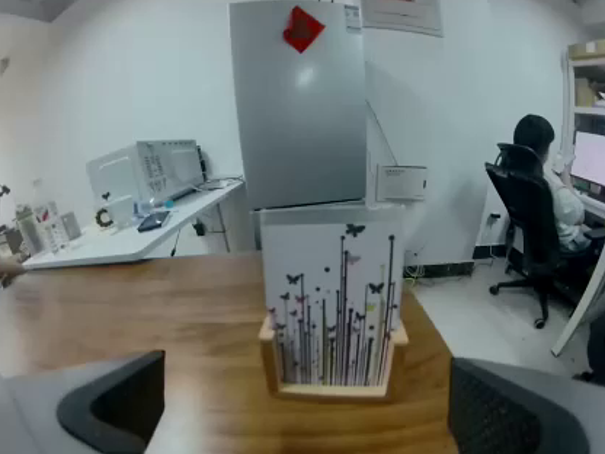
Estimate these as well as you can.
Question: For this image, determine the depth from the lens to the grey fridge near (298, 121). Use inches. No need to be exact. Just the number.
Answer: 31

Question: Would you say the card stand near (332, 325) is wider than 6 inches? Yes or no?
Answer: no

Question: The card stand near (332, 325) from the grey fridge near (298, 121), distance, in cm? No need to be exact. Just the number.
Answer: 86

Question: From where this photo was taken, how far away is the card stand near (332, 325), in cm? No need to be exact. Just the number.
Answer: 15

